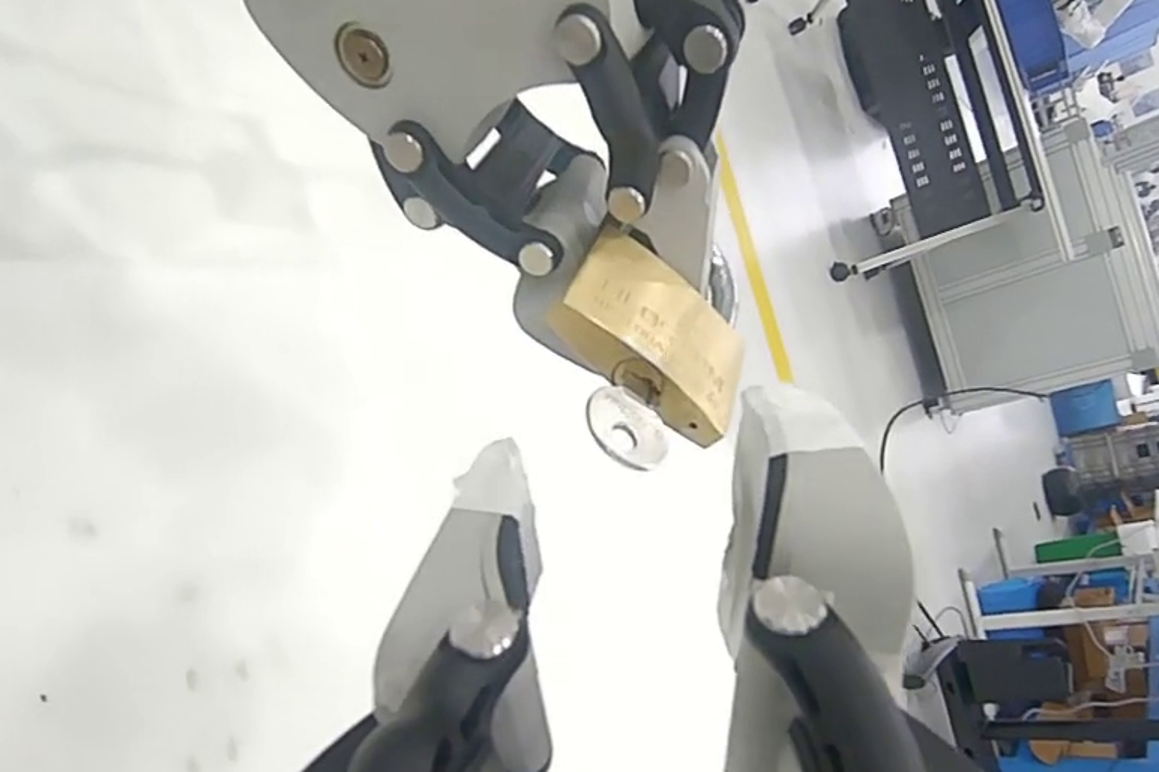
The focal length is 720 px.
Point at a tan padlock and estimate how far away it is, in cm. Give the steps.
Location: (628, 313)
Endpoints: (622, 386), (695, 289)
Size in pixels = sqrt((695 - 622)**2 + (386 - 289)**2) = 121 px
True size ~ 2.6 cm
Depth = focal length * true size / size in pixels = 720 * 2.6 / 121 = 15.5 cm
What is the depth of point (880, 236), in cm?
327.8
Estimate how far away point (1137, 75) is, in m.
4.210
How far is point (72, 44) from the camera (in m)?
0.251
